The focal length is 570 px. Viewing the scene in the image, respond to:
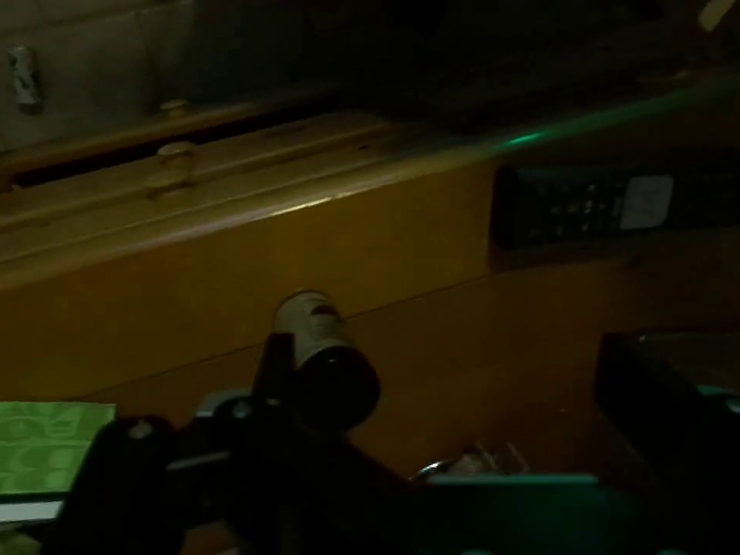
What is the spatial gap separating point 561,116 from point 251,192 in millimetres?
210

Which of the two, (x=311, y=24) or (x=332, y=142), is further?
(x=311, y=24)

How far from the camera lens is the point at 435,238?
37.1 cm

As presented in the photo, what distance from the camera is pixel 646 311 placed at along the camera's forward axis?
44.5 centimetres

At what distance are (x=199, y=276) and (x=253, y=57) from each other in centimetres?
94.2

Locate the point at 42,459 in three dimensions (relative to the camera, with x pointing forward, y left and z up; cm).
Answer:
(29.0, 17.3, -9.6)

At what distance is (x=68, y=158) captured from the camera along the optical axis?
80.7 centimetres

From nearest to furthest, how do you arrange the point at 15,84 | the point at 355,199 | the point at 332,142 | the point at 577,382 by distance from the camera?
the point at 355,199 < the point at 577,382 < the point at 332,142 < the point at 15,84

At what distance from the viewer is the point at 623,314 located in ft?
1.444

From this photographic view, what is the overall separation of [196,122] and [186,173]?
38.2cm

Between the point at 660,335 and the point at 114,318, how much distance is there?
0.402 metres

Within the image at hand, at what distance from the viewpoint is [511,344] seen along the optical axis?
42.1 cm

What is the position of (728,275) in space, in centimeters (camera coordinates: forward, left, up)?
(45.5, -27.8, 0.1)

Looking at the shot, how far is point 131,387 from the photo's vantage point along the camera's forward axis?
35.4 centimetres

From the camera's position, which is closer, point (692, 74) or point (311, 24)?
point (692, 74)

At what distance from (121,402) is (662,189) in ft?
1.219

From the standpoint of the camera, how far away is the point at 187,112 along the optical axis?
2.911 ft

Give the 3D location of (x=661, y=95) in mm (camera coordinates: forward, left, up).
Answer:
(384, -192, 120)

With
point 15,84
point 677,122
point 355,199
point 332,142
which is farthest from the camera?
point 15,84

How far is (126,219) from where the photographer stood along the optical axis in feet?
1.393

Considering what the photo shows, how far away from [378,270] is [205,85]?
0.939 meters

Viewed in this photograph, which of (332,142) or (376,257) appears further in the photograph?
(332,142)

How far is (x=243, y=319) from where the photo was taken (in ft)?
1.171
